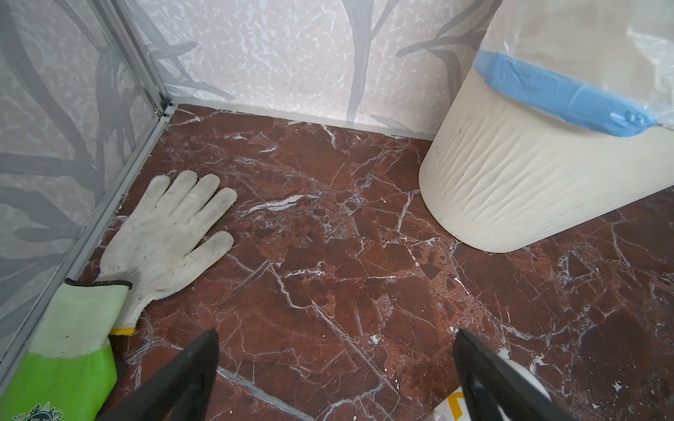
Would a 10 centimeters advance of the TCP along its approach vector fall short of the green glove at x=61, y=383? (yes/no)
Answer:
no
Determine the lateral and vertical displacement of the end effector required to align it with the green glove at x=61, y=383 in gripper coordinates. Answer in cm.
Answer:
left: 26.1 centimeters; down: 15.3 centimeters
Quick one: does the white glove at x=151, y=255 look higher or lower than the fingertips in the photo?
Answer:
higher
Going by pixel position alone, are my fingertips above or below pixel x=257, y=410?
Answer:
above
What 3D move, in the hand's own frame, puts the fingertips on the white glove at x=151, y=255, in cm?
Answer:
left: 23.4 centimeters; down: 9.8 centimeters; forward: 18.8 centimeters
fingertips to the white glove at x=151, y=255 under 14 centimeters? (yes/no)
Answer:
no
